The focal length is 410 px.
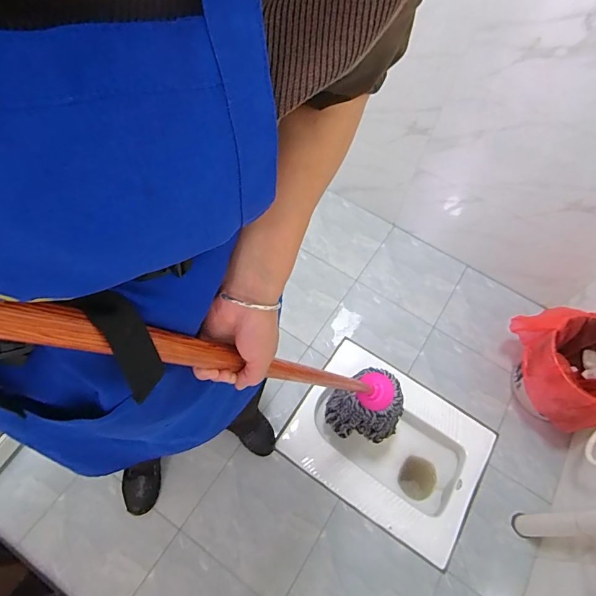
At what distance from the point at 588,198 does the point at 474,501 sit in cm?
82.2

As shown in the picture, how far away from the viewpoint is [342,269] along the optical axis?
1.373 metres

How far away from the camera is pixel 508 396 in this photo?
1170 mm

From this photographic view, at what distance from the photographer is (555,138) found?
1.026 metres

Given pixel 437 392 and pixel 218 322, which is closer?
pixel 218 322

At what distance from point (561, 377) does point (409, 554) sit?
565mm

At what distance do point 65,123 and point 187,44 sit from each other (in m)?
0.046

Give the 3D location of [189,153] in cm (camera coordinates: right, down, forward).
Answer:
(-4.1, -5.5, 15.6)

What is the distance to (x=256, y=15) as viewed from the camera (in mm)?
135

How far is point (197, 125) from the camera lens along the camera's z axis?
0.150 metres

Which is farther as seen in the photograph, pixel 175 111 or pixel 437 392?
pixel 437 392

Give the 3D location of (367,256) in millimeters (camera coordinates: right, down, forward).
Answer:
(238, -141, 1391)

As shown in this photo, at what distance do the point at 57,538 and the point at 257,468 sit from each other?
0.466 meters

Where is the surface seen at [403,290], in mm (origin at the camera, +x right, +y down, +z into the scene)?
(344, -23, 1332)

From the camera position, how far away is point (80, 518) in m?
0.943

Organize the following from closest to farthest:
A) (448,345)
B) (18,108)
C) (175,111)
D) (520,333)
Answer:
(18,108), (175,111), (520,333), (448,345)

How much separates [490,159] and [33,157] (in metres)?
1.266

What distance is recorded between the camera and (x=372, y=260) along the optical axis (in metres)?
1.382

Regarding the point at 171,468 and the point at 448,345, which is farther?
the point at 448,345

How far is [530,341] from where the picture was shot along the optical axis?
43.08 inches

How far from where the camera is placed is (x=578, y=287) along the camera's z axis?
123.6 cm

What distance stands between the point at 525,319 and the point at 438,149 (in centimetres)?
54.3

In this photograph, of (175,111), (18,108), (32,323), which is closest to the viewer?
(18,108)
